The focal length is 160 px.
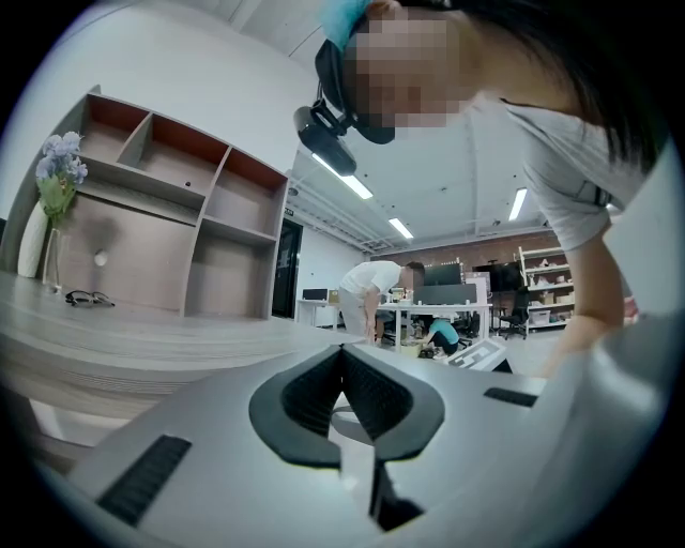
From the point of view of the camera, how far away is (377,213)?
3401 millimetres

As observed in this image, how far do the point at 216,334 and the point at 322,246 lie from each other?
4.210 metres

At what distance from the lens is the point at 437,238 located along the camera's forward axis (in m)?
4.406

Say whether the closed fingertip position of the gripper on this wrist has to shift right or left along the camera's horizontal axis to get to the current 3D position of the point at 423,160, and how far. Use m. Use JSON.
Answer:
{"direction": "right", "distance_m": 1.231}

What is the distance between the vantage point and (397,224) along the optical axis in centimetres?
348.1

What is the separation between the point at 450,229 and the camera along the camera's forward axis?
13.091 feet

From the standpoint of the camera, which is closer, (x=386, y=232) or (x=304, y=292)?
(x=304, y=292)

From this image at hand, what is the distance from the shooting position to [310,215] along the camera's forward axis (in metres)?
3.861

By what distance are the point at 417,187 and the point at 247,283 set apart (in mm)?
3198

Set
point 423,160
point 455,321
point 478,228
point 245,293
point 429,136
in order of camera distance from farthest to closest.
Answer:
point 478,228
point 455,321
point 423,160
point 429,136
point 245,293

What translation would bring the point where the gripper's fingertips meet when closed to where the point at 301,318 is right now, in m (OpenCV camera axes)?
(-0.961, 1.012, 3.500)

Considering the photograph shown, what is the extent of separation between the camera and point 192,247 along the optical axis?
0.323 meters

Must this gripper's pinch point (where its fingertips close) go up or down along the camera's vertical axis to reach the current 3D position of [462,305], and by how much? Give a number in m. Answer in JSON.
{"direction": "down", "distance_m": 0.335}

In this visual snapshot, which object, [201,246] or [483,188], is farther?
[483,188]

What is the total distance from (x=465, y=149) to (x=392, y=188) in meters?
1.419

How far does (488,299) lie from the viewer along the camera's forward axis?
1.635 meters

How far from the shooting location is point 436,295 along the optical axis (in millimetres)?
1889

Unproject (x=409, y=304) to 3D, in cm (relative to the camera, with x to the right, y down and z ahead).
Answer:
(92.2, 44.0, 210.7)

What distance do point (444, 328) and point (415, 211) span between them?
102.65 inches

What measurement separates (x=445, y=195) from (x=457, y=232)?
1.941 meters

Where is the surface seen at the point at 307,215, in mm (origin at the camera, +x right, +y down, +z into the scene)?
(-845, -1394, 3770)

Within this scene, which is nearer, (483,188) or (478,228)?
(483,188)

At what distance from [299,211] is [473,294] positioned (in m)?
3.630

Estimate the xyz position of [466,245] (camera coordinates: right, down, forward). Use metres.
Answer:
(3.527, -0.772, 3.921)

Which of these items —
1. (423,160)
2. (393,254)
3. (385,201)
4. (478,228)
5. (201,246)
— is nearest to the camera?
(201,246)

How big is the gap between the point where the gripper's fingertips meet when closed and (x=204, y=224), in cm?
52.3

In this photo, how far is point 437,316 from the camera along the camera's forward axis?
2.372 metres
